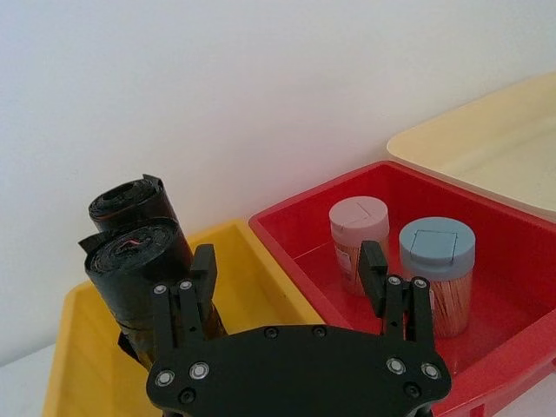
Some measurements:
Which is at less depth: the point at <327, 41> or the point at <500, 76>?
The point at <327, 41> is nearer.

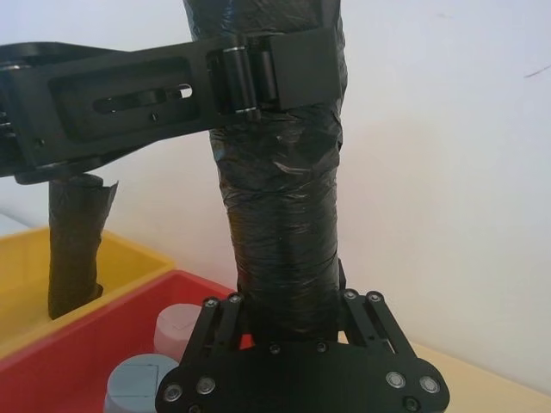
Which is at less depth: the point at <281, 100> or the roll at <280, 224>?
The point at <281, 100> is nearer.

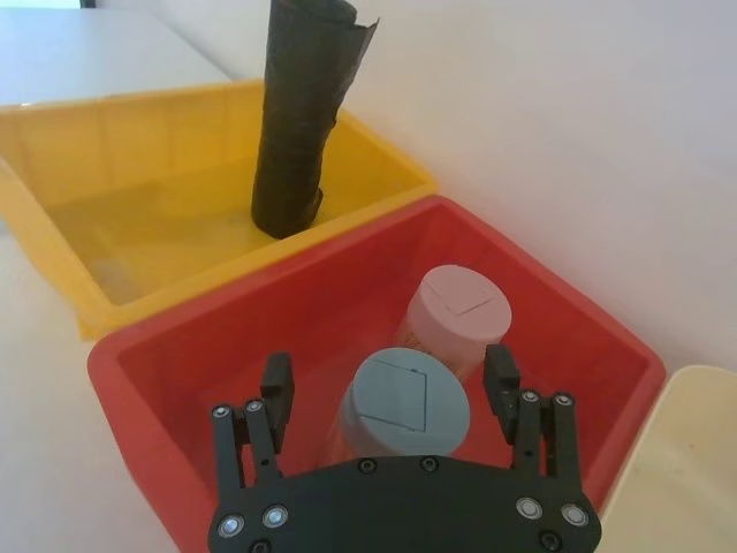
Which is at less depth: the point at <176, 112> or the blue-lidded jar at <409, 403>?
The blue-lidded jar at <409, 403> is nearer.

